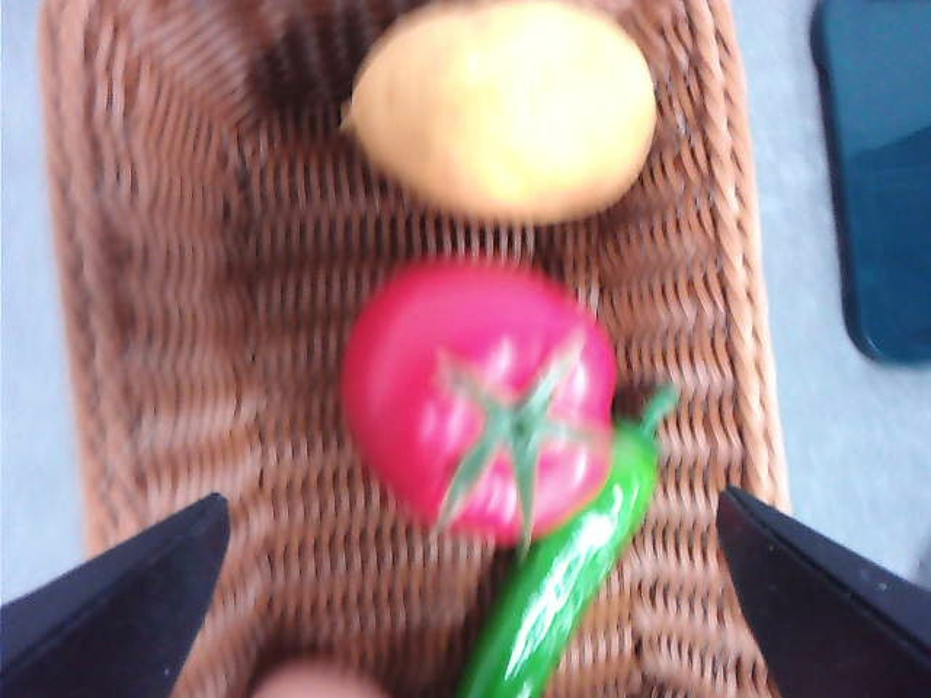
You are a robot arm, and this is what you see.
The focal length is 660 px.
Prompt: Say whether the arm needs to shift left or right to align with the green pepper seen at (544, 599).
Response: I'd say right.

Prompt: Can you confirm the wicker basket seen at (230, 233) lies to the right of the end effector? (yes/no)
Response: No.

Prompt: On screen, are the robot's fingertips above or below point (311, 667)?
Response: The robot's fingertips appear above point (311, 667) in the picture.

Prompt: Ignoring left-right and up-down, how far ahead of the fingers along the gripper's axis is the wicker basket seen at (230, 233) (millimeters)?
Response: 122 millimeters along the approach axis.

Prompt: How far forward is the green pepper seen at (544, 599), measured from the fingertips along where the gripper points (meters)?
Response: The green pepper seen at (544, 599) is 0.069 meters ahead.

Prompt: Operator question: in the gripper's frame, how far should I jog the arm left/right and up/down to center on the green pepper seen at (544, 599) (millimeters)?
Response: Aligning the claw with the green pepper seen at (544, 599) in the gripper's own frame takes 21 millimeters right and 81 millimeters down.

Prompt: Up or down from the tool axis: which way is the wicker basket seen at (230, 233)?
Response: For pointing at the wicker basket seen at (230, 233), the required vertical shift in the gripper frame is up.

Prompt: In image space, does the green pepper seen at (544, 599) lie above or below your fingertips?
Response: In the picture, the green pepper seen at (544, 599) is below the fingertips.

